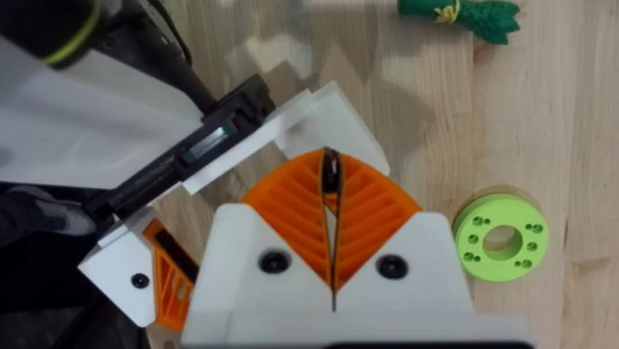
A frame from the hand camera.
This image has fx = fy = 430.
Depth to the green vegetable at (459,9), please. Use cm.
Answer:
33.8 centimeters.
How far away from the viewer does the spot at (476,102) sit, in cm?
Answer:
38.3 centimeters.
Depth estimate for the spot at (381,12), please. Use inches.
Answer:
14.2 inches.
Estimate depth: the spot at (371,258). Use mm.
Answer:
143 millimeters.
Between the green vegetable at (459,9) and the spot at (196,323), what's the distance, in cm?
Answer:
31.9 centimeters.
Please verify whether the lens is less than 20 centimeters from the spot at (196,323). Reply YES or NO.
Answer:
YES.
